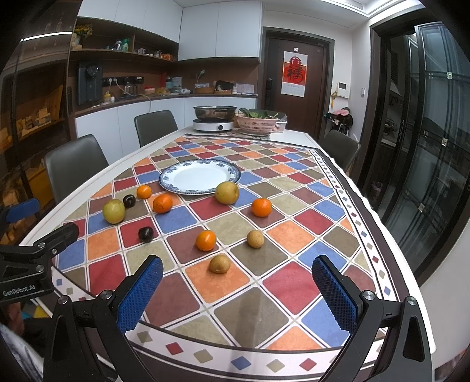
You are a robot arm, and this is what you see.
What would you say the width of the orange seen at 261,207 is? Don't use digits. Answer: Four centimetres.
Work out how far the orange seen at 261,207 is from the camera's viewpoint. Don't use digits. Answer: Thirty-three centimetres.
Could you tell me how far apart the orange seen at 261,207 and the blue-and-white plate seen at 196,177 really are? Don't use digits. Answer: Twenty-three centimetres.
